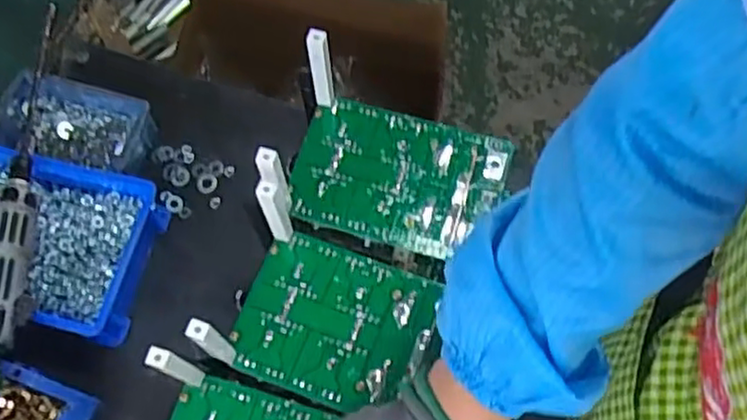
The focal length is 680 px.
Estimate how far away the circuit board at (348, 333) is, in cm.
49.5
